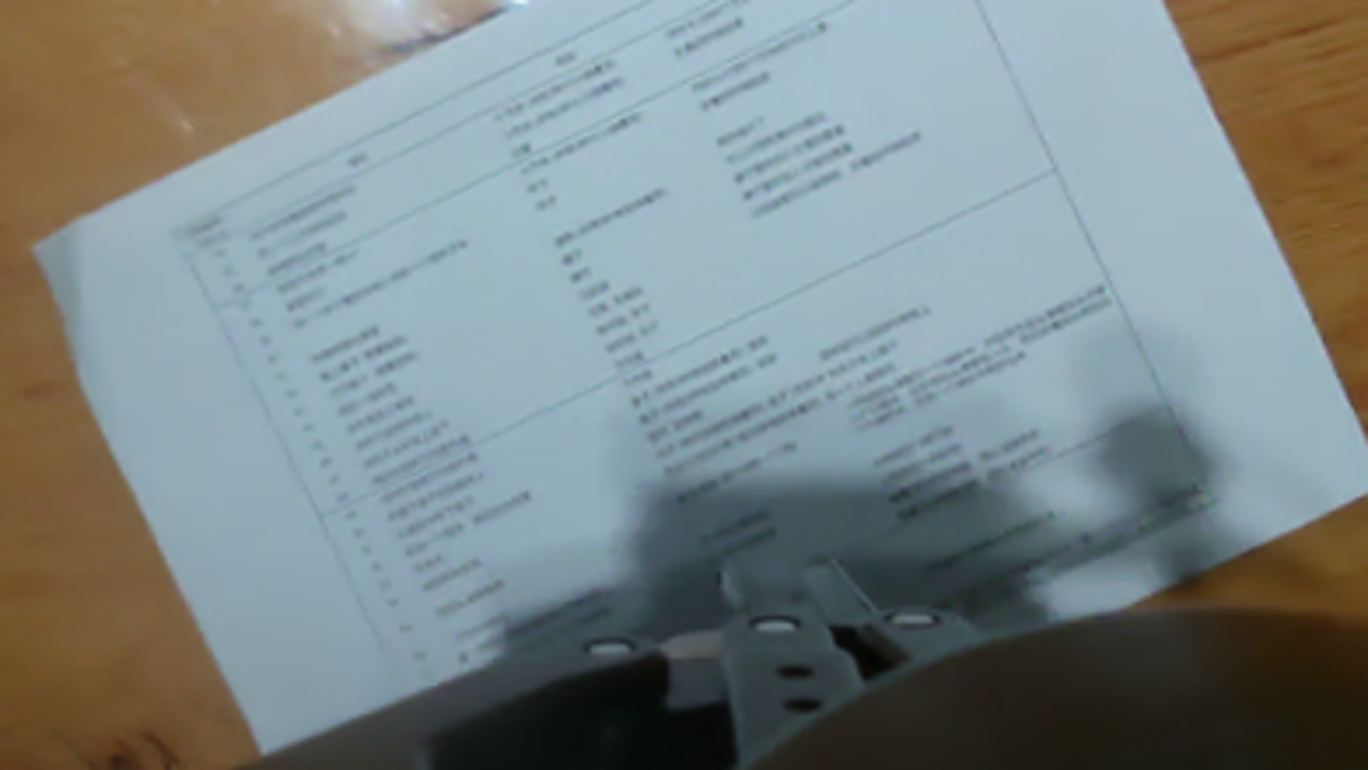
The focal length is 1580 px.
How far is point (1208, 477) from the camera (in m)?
0.417
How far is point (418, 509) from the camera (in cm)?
42.5
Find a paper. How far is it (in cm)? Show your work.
Position in the image: (767, 264)
Edge pixels: (188, 596), (1212, 117)
Apparent span = √((1212 - 188)² + (596 - 117)²) = 1130 px
True span ≈ 29.9 cm
Depth = focal length × true span / apparent span = 1580 × 29.9 / 1130 = 41.8 cm
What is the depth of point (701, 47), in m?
0.416
